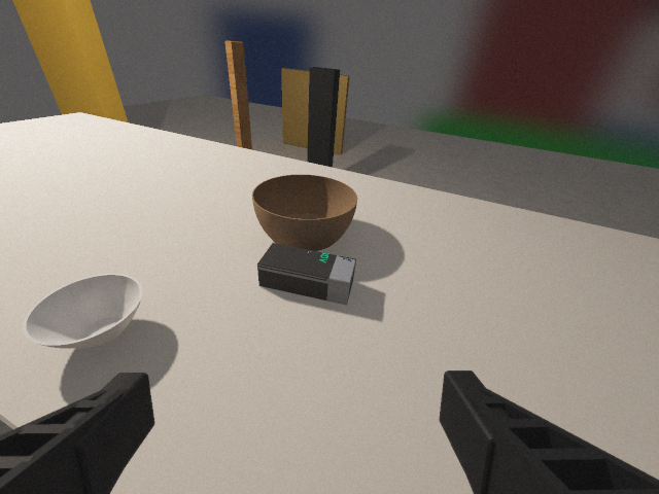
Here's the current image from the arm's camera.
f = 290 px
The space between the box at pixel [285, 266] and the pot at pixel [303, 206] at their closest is 0.02 m.
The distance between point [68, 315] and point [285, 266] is 0.20 m.
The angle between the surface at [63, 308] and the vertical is 34°.
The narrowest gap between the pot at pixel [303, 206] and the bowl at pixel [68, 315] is 0.15 m.
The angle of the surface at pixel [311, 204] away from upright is 27°.
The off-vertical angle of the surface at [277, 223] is 6°.
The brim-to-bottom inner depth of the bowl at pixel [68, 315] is 0.03 m.
